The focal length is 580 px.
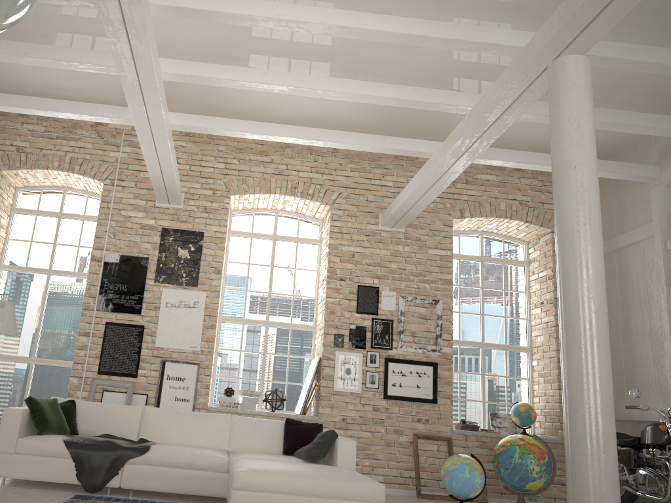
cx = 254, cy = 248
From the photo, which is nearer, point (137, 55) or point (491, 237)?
point (137, 55)

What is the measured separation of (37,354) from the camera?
322 inches

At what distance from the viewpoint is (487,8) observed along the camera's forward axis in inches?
221

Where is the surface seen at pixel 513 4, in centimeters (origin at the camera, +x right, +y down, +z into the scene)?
(245, -231, 555)

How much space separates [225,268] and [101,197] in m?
2.03

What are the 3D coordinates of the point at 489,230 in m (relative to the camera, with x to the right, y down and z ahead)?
(3.60, -0.27, 8.95)

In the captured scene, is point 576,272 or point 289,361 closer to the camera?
point 576,272

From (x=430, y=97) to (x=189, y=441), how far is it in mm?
4360

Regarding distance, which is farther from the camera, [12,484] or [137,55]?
[12,484]

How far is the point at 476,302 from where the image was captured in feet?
28.7

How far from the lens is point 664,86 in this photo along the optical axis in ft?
21.6

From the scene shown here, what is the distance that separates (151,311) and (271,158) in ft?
9.05

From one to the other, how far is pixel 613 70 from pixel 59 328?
24.9ft

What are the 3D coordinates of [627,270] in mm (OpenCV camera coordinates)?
(4933, 287, 7737)

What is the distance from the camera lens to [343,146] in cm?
725

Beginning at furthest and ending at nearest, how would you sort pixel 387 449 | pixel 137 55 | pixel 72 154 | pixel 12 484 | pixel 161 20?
pixel 72 154 > pixel 387 449 > pixel 161 20 > pixel 12 484 > pixel 137 55

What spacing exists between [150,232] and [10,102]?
7.78 feet

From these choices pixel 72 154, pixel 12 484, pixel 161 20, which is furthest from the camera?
pixel 72 154

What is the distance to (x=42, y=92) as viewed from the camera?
316 inches

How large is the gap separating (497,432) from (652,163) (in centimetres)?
398

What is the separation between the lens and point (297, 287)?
8661 mm

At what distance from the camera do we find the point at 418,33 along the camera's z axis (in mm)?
5043

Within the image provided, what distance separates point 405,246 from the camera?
26.9 ft
